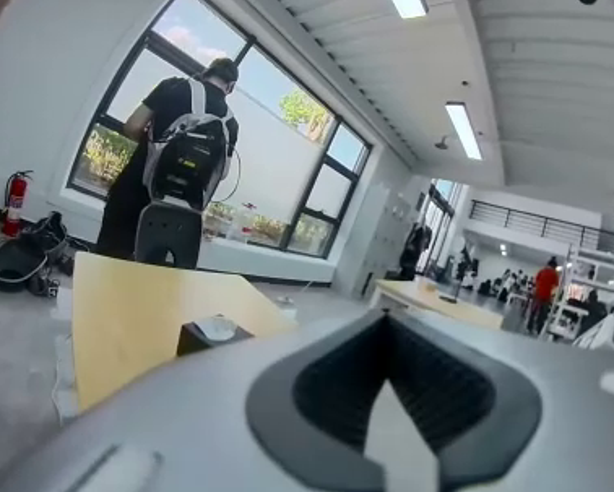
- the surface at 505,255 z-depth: 4.18 meters
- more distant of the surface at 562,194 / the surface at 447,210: the surface at 447,210
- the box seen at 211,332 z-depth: 0.50 meters
